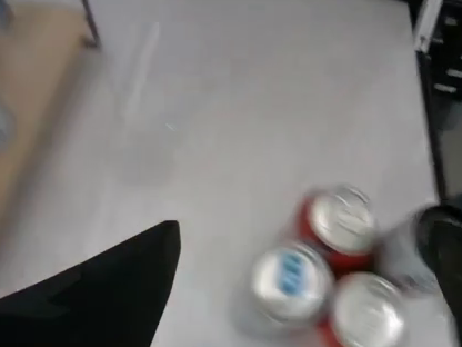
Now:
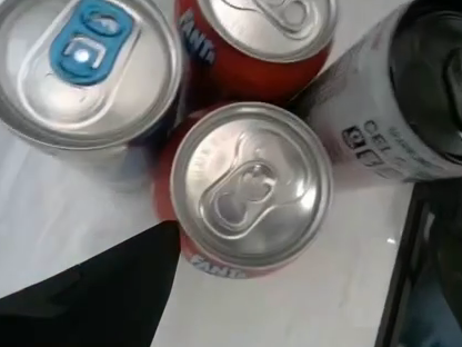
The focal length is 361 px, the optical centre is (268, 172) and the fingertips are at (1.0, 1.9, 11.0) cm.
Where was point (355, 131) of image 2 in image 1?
[409, 278]
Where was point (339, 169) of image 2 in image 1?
[405, 293]
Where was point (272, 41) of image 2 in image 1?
[351, 241]
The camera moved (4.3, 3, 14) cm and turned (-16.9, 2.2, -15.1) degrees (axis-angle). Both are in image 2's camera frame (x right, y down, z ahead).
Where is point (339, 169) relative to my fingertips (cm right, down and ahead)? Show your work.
In image 1: (405, 293)
Lens distortion: small
Corrected for the turn = (405, 293) rotated by (16.9, -2.2, 15.1) degrees = (361, 210)
Parallax in y = 210 − 169 = 41 px
Pixels from centre = 210 − 172 = 38 px
Depth = (focal length × move down − pixels from centre × move ahead) ÷ parallax = (361 × 3 − 38 × 14) ÷ 41 = (1083 − 532) ÷ 41 = 551 ÷ 41 = 13.4 cm
Right of the camera = (x − centre x) × depth ÷ focal length = (339 − 268) × 13.4 ÷ 361 = 2.6 cm
Down from the camera = (y − centre y) × depth ÷ focal length = (169 − 172) × 13.4 ÷ 361 = -0.1 cm
Offset = (right, down, depth) − fingertips = (2.6, -0.1, 13.4) − (1.0, 1.9, 11.0) = (1.6, -2.0, 2.4) cm
Is that point where the fingertips would close? no
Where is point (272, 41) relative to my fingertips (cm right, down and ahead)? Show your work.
In image 1: (351, 241)
Lens distortion: small
Corrected for the turn = (351, 241) rotated by (16.9, -2.2, 15.1) degrees = (329, 152)
Parallax in y = 152 − 41 = 111 px
Pixels from centre = 152 − 172 = -20 px
Depth = (focal length × move down − pixels from centre × move ahead) ÷ parallax = (361 × 3 − (-20) × 14) ÷ 111 = (1083 − (-280)) ÷ 111 = 1363 ÷ 111 = 12.3 cm
Right of the camera = (x − centre x) × depth ÷ focal length = (272 − 268) × 12.3 ÷ 361 = 0.1 cm
Down from the camera = (y − centre y) × depth ÷ focal length = (41 − 172) × 12.3 ÷ 361 = -4.5 cm
Offset = (right, down, depth) − fingertips = (0.1, -4.5, 12.3) − (1.0, 1.9, 11.0) = (-0.9, -6.4, 1.3) cm
Is that point where the fingertips would close? no
